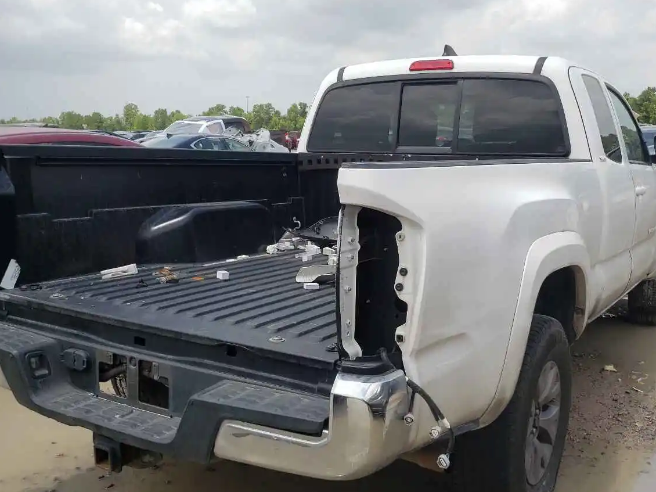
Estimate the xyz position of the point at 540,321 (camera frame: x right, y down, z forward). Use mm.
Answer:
(907, 322, 3065)

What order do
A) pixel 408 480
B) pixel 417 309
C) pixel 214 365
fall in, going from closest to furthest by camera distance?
pixel 417 309 < pixel 214 365 < pixel 408 480

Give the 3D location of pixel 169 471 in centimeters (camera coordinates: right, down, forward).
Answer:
(-83, 118, 375)

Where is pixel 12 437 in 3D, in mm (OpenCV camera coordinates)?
(-1817, 1101, 4169)

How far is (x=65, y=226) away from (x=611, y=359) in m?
4.05

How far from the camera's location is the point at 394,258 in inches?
91.0

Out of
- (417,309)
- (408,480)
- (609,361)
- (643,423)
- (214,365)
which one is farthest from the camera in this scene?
(609,361)

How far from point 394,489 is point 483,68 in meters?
2.41

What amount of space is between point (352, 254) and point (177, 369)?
853 millimetres

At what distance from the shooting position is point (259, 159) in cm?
470

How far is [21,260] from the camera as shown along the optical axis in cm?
344

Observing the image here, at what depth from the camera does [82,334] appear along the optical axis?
2976 millimetres

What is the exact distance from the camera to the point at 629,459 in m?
3.80

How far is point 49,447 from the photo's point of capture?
4034 millimetres

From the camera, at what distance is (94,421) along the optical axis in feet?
8.54

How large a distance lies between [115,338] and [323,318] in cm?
83

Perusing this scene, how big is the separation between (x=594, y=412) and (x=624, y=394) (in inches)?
17.3

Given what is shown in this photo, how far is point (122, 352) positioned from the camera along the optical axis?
2806mm

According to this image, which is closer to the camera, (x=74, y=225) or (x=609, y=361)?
(x=74, y=225)

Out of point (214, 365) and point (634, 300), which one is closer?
point (214, 365)

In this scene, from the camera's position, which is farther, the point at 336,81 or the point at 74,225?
the point at 336,81

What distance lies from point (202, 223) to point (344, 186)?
220 centimetres

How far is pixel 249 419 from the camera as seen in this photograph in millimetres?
2263
